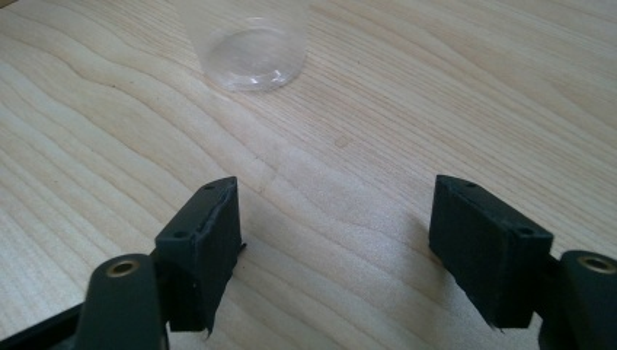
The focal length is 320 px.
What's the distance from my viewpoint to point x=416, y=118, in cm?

13.5 centimetres or so.

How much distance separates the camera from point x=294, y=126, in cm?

Looks like 13.3 centimetres.

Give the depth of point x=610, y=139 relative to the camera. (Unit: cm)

About 13.0 centimetres.

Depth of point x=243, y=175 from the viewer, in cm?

12.1 centimetres or so.

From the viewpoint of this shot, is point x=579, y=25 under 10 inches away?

Yes

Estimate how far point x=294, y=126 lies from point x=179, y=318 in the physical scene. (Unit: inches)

Best guess: 3.4 inches.

